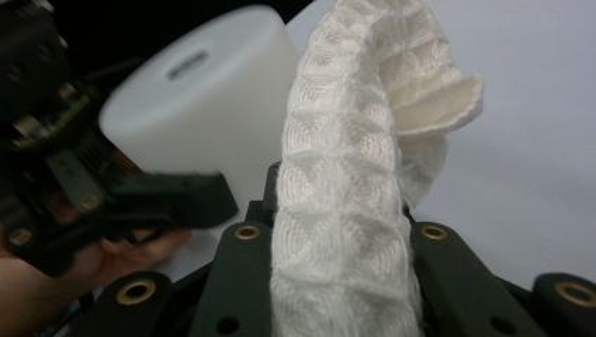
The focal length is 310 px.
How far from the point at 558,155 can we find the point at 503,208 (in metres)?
0.046

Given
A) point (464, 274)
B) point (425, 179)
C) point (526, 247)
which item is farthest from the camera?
point (526, 247)

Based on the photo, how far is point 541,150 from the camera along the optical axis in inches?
6.93

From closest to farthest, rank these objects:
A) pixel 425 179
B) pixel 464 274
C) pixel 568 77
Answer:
pixel 464 274, pixel 425 179, pixel 568 77

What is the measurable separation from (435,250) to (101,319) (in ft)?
0.226

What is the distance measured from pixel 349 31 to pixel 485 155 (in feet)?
0.491

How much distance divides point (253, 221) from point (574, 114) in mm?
208

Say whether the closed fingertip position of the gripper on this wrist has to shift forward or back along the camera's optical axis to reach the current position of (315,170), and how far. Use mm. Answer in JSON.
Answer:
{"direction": "back", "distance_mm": 45}

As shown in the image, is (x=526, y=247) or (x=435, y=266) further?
(x=526, y=247)

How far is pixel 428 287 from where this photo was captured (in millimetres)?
63

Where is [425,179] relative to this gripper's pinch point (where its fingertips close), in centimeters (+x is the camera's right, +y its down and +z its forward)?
(4.3, -0.2, 1.2)

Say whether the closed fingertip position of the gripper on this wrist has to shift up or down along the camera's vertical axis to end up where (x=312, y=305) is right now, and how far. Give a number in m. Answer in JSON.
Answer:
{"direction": "down", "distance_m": 0.018}

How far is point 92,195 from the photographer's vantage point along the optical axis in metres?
0.138

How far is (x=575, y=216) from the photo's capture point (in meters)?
0.147

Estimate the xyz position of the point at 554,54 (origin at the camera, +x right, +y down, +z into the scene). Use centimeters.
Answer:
(18.5, -8.2, 21.8)

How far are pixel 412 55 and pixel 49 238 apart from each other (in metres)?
0.172

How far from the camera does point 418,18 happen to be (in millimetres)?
100

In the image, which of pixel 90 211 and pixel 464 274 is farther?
pixel 90 211

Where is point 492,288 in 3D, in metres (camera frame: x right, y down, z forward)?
(0.037, 0.023, 0.058)

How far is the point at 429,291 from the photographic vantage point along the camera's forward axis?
6.2cm

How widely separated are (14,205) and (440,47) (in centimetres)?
19.0

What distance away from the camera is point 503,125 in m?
0.198

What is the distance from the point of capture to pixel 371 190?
0.214 feet

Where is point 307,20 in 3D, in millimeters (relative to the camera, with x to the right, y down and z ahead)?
(15, -235, 484)

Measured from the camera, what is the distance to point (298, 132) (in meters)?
0.073

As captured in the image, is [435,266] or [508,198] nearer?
[435,266]

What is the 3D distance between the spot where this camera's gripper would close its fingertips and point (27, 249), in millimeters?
134
